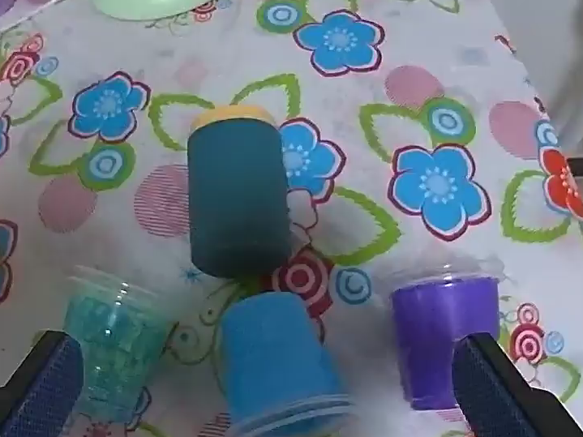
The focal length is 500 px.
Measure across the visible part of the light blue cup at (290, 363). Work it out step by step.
True size ≈ 6.0 cm
Edges: (222, 372), (331, 359)
Size in the image = √((331 - 222)² + (372 - 359)²) = 110 px
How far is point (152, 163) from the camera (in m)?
0.393
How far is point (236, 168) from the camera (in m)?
0.321
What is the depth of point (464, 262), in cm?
33.4
